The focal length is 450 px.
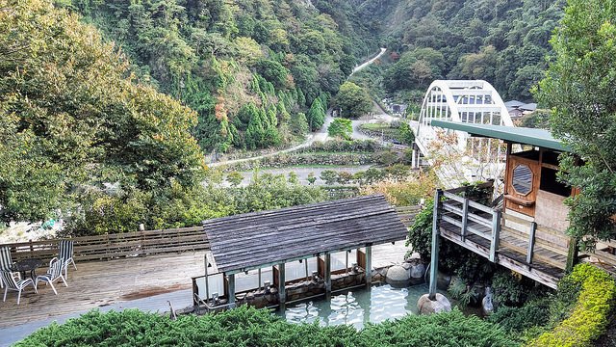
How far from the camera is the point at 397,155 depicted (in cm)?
4228

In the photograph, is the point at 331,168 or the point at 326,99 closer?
the point at 331,168

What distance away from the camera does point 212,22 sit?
47562mm

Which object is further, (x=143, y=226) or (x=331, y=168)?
(x=331, y=168)

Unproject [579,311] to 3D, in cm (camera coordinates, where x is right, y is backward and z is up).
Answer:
(344, -568, -175)

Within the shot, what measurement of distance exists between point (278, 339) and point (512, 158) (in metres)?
5.88

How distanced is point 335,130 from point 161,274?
38744 mm

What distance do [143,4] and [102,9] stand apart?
385 cm

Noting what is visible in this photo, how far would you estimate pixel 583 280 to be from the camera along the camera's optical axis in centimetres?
634

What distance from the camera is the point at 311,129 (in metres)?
53.8

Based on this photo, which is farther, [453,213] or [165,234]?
[165,234]

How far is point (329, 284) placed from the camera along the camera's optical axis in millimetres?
10023

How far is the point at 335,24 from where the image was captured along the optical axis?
6975 cm

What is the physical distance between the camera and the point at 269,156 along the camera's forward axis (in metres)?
43.1

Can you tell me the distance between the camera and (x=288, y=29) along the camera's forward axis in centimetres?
5841

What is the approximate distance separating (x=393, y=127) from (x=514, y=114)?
13.2m

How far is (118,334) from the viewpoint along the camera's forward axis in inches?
208

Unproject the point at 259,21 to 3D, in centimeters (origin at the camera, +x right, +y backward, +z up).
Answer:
(-577, -5325, 1798)

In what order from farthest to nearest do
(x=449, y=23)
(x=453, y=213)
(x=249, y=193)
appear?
(x=449, y=23)
(x=249, y=193)
(x=453, y=213)

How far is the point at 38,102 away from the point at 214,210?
17.5 ft

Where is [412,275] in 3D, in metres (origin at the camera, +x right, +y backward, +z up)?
(2.45, -10.55, -2.39)

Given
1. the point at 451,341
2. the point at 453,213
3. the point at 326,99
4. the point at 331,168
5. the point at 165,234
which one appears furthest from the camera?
the point at 326,99

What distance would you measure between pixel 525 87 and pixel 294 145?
27.3 metres
